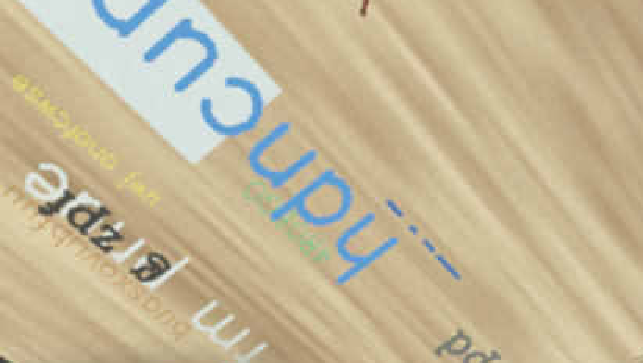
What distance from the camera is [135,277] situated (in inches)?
6.73

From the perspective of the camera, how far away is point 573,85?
0.523 feet

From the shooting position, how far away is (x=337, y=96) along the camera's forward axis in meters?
0.157

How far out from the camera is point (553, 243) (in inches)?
6.92

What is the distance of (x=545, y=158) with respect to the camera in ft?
0.545

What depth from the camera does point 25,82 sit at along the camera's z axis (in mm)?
151

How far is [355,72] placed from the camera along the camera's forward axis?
6.10 inches

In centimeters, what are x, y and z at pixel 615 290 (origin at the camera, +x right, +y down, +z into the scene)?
(6.9, 2.5, 18.3)

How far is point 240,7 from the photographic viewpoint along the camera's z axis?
0.148m

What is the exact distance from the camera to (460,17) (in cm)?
15.2
